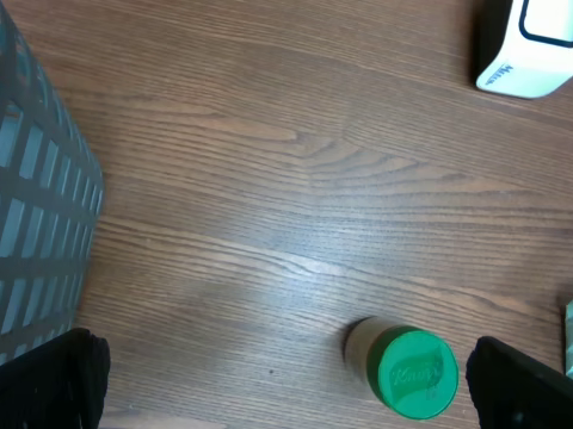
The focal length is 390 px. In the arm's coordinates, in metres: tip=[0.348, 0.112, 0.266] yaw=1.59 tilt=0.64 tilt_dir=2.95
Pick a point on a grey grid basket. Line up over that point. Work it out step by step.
Grey grid basket: pixel (1, 186)
Spot straight below the gripper: (238, 299)
Offset right in the picture ~ -0.104 m
Offset up in the picture ~ 0.054 m
Picture right, in the arm's axes = (cos(yaw), sin(yaw)) = (cos(1.59), sin(1.59)) = (-0.019, 1.000)
Picture up, in the arm's axes = (-sin(yaw), cos(yaw)) = (-1.000, -0.019)
Move = offset right * picture right + offset up * picture up = -0.104 * (-0.019, 1.000) + 0.054 * (-1.000, -0.019) = (-0.052, -0.105) m
New position = tip + move = (0.348, 0.112) + (-0.052, -0.105) = (0.296, 0.007) m
Length of the move = sqrt((-0.052)**2 + (-0.105)**2) = 0.117 m
Lined up before the move (within 0.02 m)? 0.117 >= 0.02, so no
